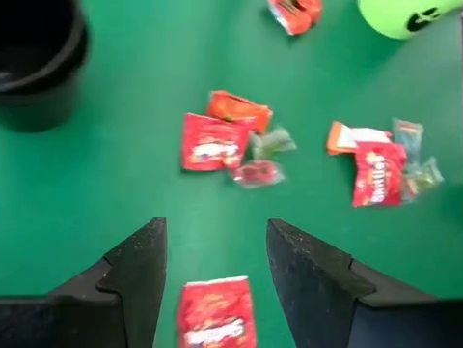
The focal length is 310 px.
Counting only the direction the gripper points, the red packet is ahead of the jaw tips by 153 millimetres.
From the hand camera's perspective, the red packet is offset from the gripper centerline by 180 millimetres down.
